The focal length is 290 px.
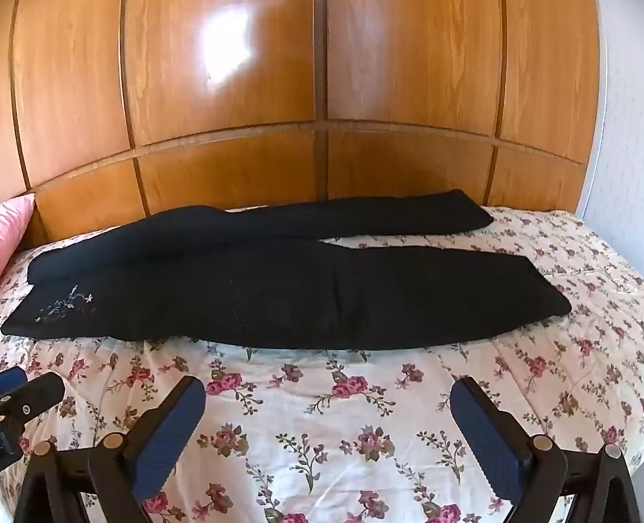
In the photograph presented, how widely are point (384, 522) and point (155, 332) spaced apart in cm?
27.0

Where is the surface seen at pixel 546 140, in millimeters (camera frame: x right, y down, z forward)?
(557, -320, 527)

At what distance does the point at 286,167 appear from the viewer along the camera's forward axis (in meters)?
0.55

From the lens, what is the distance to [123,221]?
550 mm

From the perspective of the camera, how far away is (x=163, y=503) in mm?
126

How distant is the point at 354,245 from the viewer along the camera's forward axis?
1.370 feet

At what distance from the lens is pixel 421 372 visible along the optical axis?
9.03 inches

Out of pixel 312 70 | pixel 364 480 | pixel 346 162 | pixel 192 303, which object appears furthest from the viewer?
pixel 346 162

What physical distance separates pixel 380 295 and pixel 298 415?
0.16m

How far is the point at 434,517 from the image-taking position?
122 mm

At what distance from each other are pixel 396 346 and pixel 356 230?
8.70 inches

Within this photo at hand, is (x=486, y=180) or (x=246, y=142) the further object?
(x=486, y=180)

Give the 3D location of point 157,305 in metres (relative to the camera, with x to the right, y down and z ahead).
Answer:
(-0.189, 0.047, 0.297)

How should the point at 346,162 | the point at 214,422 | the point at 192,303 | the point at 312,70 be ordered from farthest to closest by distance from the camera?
the point at 346,162 → the point at 312,70 → the point at 192,303 → the point at 214,422

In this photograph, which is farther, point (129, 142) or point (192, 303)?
point (129, 142)

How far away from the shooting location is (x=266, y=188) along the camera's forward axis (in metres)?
0.56

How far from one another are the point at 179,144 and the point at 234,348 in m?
0.44

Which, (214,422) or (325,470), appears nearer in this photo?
(325,470)

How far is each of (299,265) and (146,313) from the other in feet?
0.63

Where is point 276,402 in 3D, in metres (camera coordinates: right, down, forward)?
(-0.036, 0.109, 0.208)

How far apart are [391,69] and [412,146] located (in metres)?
0.17

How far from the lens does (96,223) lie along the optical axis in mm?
538

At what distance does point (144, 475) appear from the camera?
2.07 inches
